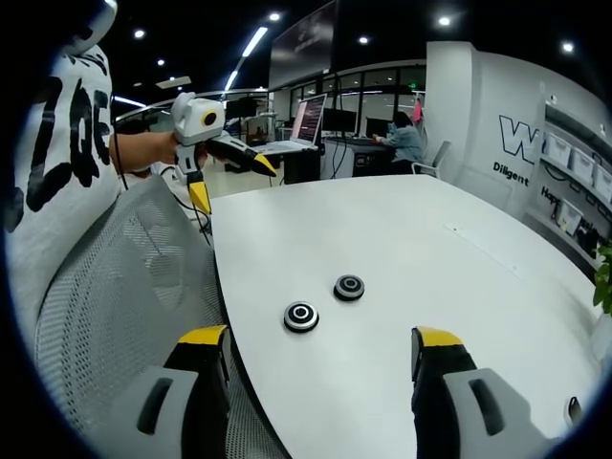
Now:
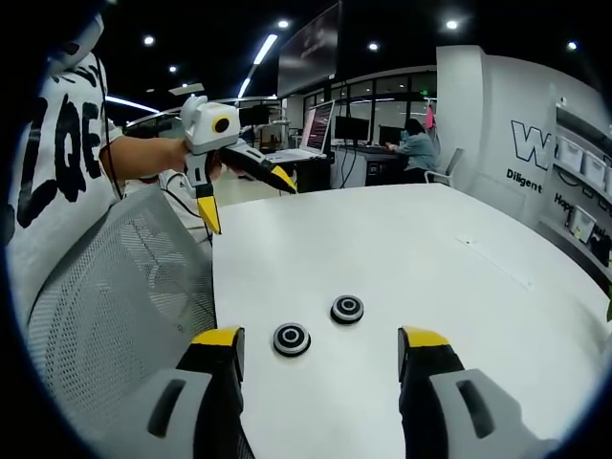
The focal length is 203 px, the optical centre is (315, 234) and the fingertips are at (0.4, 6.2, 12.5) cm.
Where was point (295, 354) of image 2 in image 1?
[305, 330]
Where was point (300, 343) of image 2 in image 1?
[310, 319]
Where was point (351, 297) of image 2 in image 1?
[352, 277]
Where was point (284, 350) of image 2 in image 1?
[295, 326]
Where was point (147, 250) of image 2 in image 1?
[151, 240]
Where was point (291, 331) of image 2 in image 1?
[300, 308]
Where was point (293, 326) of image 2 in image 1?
[301, 304]
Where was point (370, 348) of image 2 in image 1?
[372, 324]
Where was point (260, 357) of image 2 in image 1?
[272, 334]
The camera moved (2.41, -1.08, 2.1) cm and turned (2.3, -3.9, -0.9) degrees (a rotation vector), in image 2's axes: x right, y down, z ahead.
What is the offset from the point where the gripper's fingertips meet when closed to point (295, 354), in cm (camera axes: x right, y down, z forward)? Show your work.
In image 1: (305, 330)
Lens distortion: too large to triangulate
Estimated depth: about 20.1 cm
Right of the camera: about -2.3 cm
Down from the camera: about 13.8 cm
Offset = (right, down, depth) - fingertips = (-2.3, 13.8, 20.1) - (0.4, 6.2, 12.5) = (-2.7, 7.6, 7.6) cm
Between the fingers? no
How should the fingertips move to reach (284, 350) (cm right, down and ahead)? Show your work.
In image 1: (295, 326)
Lens distortion: too large to triangulate
Estimated depth: about 19.6 cm
Right of the camera: about -3.4 cm
Down from the camera: about 12.9 cm
Offset = (right, down, depth) - fingertips = (-3.4, 12.9, 19.6) - (0.4, 6.2, 12.5) = (-3.8, 6.7, 7.1) cm
Between the fingers? no
